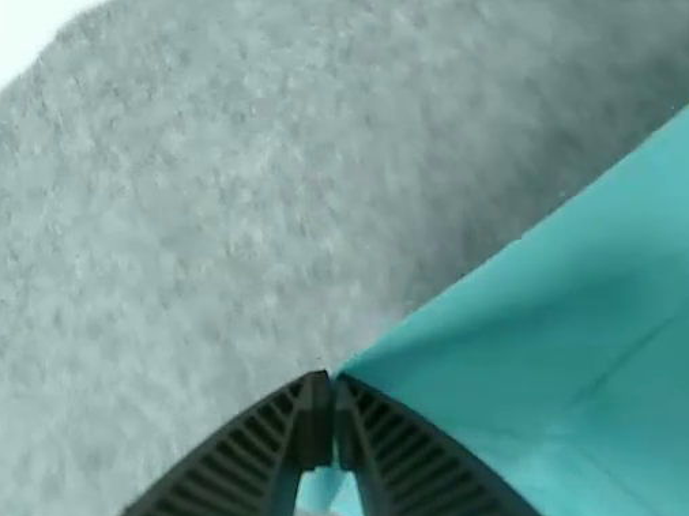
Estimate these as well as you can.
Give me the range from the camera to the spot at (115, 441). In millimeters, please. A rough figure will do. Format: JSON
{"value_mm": 269}
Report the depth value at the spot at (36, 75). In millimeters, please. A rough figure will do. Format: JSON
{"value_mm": 327}
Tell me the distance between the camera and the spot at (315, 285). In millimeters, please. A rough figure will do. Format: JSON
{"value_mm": 246}
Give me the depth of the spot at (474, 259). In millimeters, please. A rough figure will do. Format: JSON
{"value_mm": 227}
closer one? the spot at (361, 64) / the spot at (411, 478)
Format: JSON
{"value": "spot at (411, 478)"}
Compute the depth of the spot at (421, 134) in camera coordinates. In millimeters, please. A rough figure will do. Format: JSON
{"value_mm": 243}
